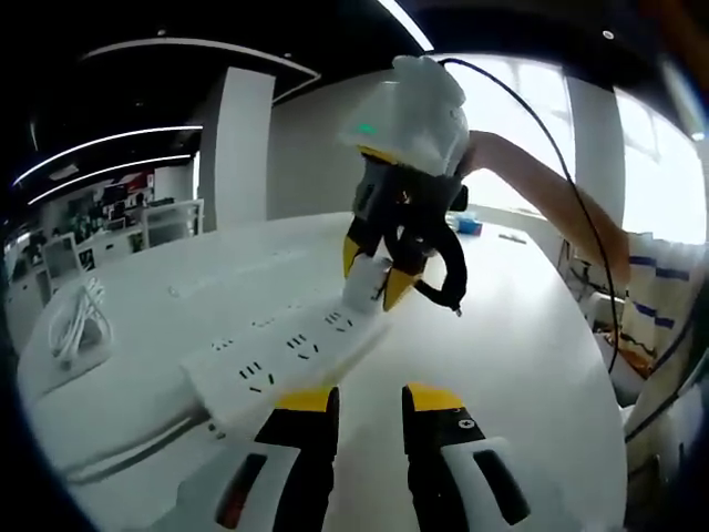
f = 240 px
**the depth at the point at x=524, y=315? Use mm.**
288 mm or so.

**From this vantage point, how far off is the point at x=520, y=353? Use mm.**
The camera is 212 mm from the point at x=520, y=353.

**What's the distance to the point at x=505, y=327 from the camera position? Use mm.**
262 mm or so.

**What's the range from the camera to the point at x=527, y=323? Use mm.**
Estimated at 269 mm.

**Taking depth into account, what's the distance between the point at x=524, y=315 and the point at x=519, y=340? Use mm.**
78 mm

